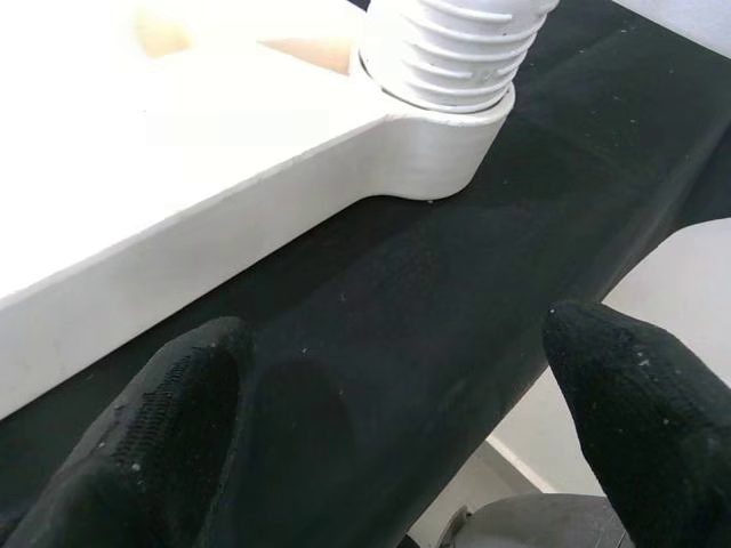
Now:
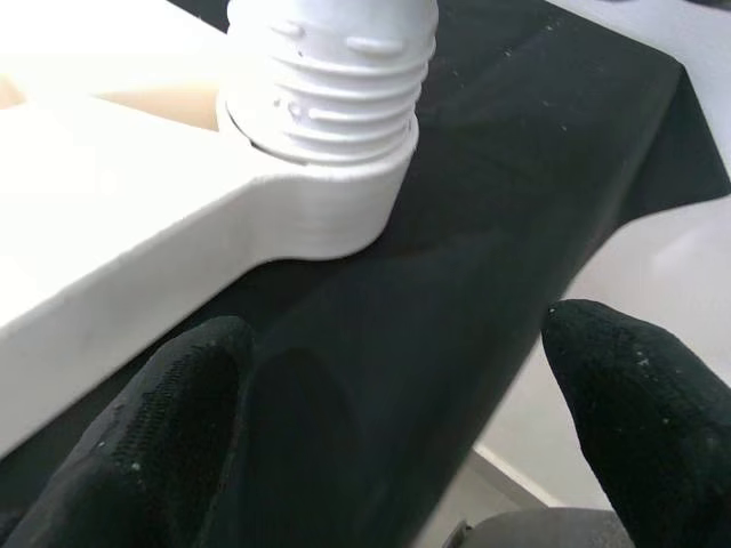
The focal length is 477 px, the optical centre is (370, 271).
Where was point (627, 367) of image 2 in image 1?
on the gripper
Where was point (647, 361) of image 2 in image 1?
on the gripper
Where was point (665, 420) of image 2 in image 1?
on the gripper
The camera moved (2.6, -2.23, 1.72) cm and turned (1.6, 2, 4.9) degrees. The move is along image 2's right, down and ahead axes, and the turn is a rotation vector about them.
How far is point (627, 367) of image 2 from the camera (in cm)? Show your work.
Match in image 1: it moves with the camera, so can't triangulate
Depth: about 7.4 cm
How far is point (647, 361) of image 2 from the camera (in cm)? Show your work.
Match in image 1: it moves with the camera, so can't triangulate
Depth: about 7.2 cm
